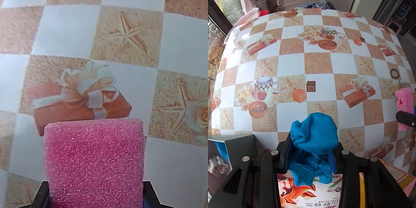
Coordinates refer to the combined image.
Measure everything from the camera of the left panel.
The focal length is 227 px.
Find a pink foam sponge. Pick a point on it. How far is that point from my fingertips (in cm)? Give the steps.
Where the fingertips would meet: pixel (98, 191), depth ~ 12.9 cm
Pink foam sponge: pixel (96, 183), depth ~ 10.1 cm
Ahead = object depth - fingertip depth = 10.1 - 12.9 = -2.8 cm
Right of the fingertips ~ -0.1 cm
Down from the fingertips ~ -1.2 cm
Total distance = sqrt(ahead**2 + right**2 + down**2) = sqrt((-2.8)**2 + (-0.1)**2 + (-1.2)**2) = 3.0 cm
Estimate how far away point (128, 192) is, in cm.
10.0
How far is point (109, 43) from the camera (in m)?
0.211
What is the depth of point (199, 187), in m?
0.187
